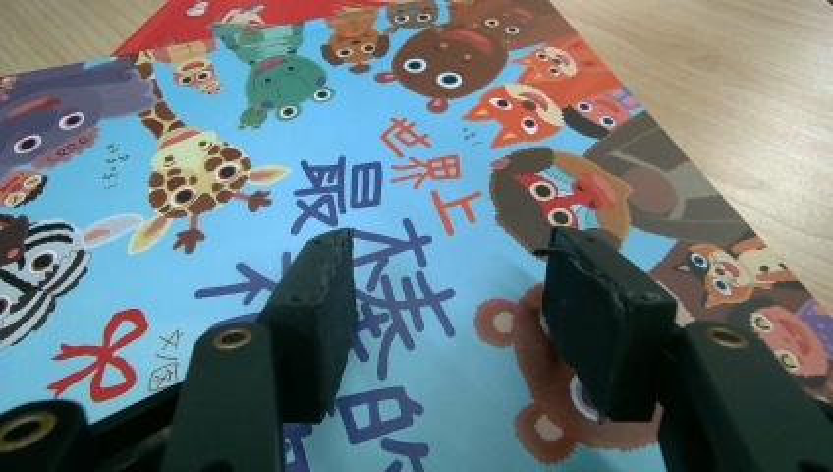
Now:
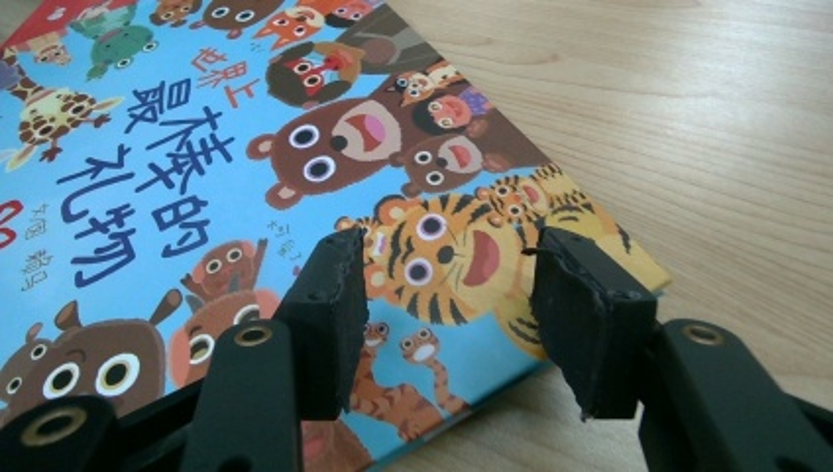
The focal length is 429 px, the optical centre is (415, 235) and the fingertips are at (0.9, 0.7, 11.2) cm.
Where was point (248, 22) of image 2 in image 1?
[455, 91]
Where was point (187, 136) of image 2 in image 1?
[383, 266]
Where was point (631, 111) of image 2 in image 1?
out of view
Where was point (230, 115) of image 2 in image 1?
[444, 245]
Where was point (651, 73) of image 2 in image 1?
out of view
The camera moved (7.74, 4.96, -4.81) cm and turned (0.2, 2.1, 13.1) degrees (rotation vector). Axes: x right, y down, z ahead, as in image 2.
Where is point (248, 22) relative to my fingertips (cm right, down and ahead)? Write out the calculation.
Same point in image 1: (455, 91)
Lens distortion: small
Without the rotation = (455, 91) rotated by (-0.2, -2.1, -13.1) degrees = (406, 89)
Parallax in x = 406 − 248 = 158 px
Pixels from centre = 406 − 415 = -9 px
Depth = (focal length × move right − pixels from centre × move ahead) ÷ parallax = (429 × 7.74 − (-9) × (-4.81)) ÷ 158 = (3320.46 − 43.29) ÷ 158 = 3277.17 ÷ 158 = 20.7 cm
Right of the camera = (x − centre x) × depth ÷ focal length = (248 − 415) × 20.7 ÷ 429 = -8.1 cm
Down from the camera = (y − centre y) × depth ÷ focal length = (22 − 235) × 20.7 ÷ 429 = -10.3 cm
Offset = (right, down, depth) − fingertips = (-8.1, -10.3, 20.7) − (0.9, 0.7, 11.2) = (-9.0, -11.0, 9.5) cm
If I closed now, would that point be between the fingertips? no
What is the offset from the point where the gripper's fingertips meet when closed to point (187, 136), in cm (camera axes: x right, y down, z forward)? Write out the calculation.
Same point in image 1: (383, 266)
Lens distortion: small
Without the rotation = (383, 266) rotated by (-0.2, -2.1, -13.1) degrees = (375, 276)
Parallax in x = 375 − 187 = 188 px
Pixels from centre = 375 − 415 = -40 px
Depth = (focal length × move right − pixels from centre × move ahead) ÷ parallax = (429 × 7.74 − (-40) × (-4.81)) ÷ 188 = (3320.46 − 192.4) ÷ 188 = 3128.06 ÷ 188 = 16.6 cm
Right of the camera = (x − centre x) × depth ÷ focal length = (187 − 415) × 16.6 ÷ 429 = -8.8 cm
Down from the camera = (y − centre y) × depth ÷ focal length = (136 − 235) × 16.6 ÷ 429 = -3.8 cm
Offset = (right, down, depth) − fingertips = (-8.8, -3.8, 16.6) − (0.9, 0.7, 11.2) = (-9.7, -4.5, 5.4) cm
If I closed now, would that point be between the fingertips? no
